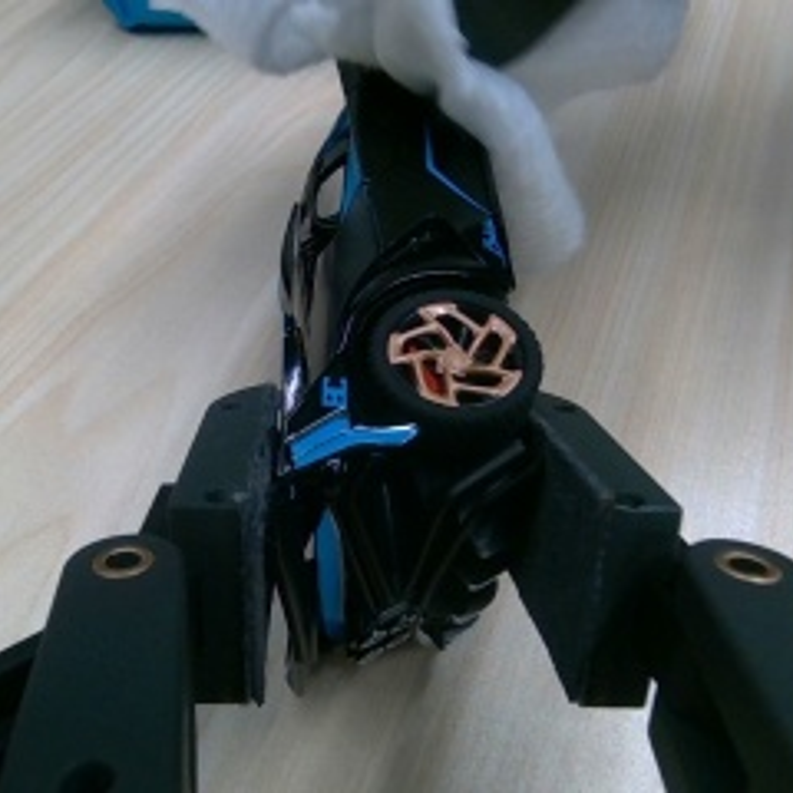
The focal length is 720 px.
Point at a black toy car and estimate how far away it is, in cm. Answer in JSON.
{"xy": [411, 355], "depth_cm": 7.7}
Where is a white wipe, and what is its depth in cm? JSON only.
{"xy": [606, 47], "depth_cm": 11.5}
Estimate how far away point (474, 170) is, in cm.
9.9
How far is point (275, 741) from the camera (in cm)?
12.4
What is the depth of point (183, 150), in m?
0.229
